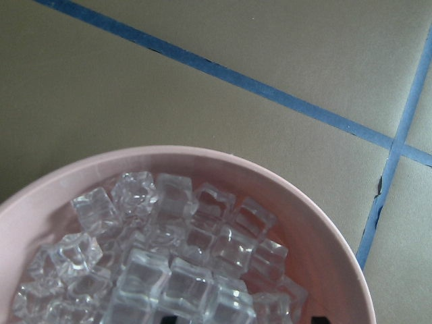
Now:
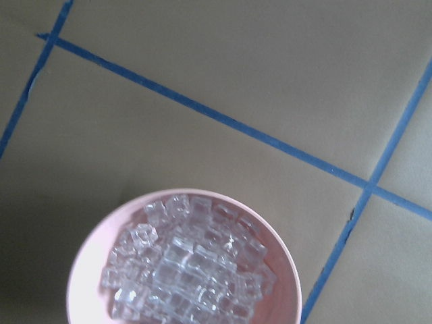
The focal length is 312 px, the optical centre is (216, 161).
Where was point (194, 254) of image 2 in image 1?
[173, 274]
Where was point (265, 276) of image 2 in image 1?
[291, 294]
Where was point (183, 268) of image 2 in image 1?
[156, 302]
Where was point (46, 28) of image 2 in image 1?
out of view
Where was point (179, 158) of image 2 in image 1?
[126, 124]
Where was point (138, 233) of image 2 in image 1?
[63, 250]
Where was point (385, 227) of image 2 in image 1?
[421, 199]
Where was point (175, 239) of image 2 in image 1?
[136, 253]
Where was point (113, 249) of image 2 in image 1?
[19, 288]
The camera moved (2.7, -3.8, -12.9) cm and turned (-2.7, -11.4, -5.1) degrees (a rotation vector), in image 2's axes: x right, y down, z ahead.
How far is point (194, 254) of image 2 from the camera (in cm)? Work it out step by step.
Same point in image 1: (173, 274)
Lens distortion: small
Corrected for the turn = (173, 274) rotated by (2.7, 11.4, 5.1) degrees = (227, 255)
Parallax in x = 227 - 194 = 33 px
Pixels from centre = 227 - 216 = 11 px
Depth = (focal length * move right - pixels from centre * move ahead) / parallax = (312 * 2.7 - 11 * (-12.9)) / 33 = (842.4 - (-141.9)) / 33 = 984.3 / 33 = 29.8 cm
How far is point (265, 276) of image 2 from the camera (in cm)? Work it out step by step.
Same point in image 1: (291, 294)
Lens distortion: small
Corrected for the turn = (291, 294) rotated by (2.7, 11.4, 5.1) degrees = (346, 294)
Parallax in x = 346 - 265 = 81 px
Pixels from centre = 346 - 216 = 130 px
Depth = (focal length * move right - pixels from centre * move ahead) / parallax = (312 * 2.7 - 130 * (-12.9)) / 81 = (842.4 - (-1677)) / 81 = 2519.4 / 81 = 31.1 cm
